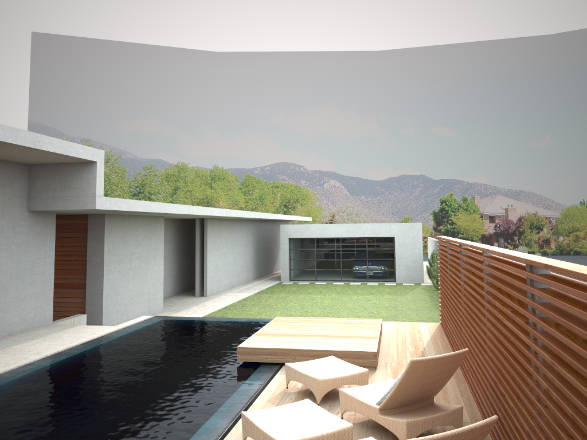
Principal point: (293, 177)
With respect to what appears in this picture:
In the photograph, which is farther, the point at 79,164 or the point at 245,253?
the point at 245,253

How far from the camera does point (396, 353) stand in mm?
7774

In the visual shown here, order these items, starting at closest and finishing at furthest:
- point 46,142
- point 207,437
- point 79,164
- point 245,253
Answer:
point 207,437, point 46,142, point 79,164, point 245,253

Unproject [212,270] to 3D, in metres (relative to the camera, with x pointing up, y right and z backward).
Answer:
(-3.66, -3.18, -19.87)

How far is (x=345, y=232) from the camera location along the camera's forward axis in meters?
24.4

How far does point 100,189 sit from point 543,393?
8738 mm

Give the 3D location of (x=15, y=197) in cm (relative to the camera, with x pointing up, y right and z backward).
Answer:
(-39, -532, -971)

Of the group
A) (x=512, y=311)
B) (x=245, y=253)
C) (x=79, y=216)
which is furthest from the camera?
(x=245, y=253)

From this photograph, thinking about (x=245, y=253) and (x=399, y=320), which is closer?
(x=399, y=320)

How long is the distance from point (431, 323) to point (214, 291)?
11.7 m

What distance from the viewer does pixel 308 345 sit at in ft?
24.1

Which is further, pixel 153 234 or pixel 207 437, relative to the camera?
pixel 153 234

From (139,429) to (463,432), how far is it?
3.43 meters

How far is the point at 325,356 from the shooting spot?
23.2ft

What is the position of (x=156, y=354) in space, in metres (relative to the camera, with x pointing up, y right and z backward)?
(-2.78, -2.14, -7.92)

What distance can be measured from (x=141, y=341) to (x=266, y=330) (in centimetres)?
230

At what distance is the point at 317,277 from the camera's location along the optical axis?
2459 centimetres

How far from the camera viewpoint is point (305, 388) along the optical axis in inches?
242

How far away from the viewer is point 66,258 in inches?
514

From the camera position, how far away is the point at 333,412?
5.35 metres

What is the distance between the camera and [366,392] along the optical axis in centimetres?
514

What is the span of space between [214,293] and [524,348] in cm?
1762

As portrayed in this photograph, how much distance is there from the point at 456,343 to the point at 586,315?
581cm
